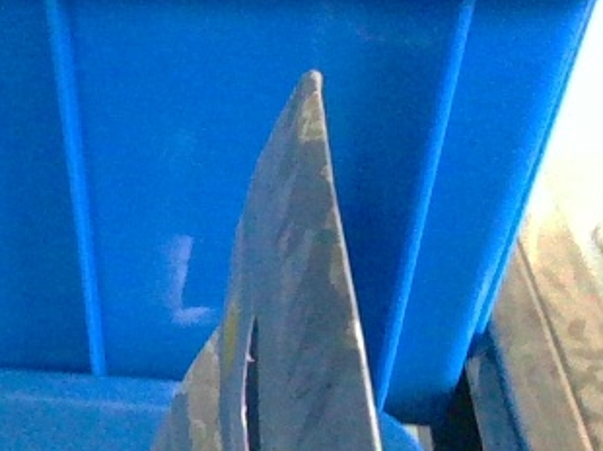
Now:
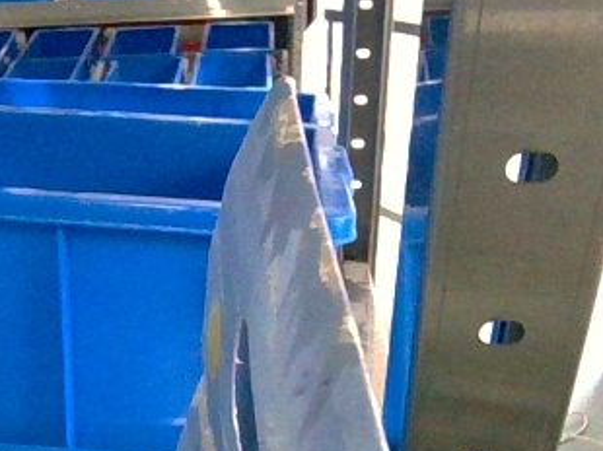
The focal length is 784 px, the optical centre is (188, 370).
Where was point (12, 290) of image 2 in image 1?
out of view
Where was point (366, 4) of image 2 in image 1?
out of view
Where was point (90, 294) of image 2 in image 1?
[120, 110]
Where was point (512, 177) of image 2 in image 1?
out of view
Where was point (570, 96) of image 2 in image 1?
out of view
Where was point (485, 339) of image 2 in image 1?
out of view
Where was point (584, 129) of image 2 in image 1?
out of view
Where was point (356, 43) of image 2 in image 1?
out of view
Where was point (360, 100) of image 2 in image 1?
out of view
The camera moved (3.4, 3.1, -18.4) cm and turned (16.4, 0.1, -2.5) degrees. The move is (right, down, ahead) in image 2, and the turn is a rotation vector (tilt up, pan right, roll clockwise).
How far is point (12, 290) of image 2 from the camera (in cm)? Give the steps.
In image 1: out of view, so can't triangulate
Estimated depth ≈ 41.1 cm
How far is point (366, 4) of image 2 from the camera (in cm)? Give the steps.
In image 1: out of view, so can't triangulate
Estimated depth ≈ 77.3 cm
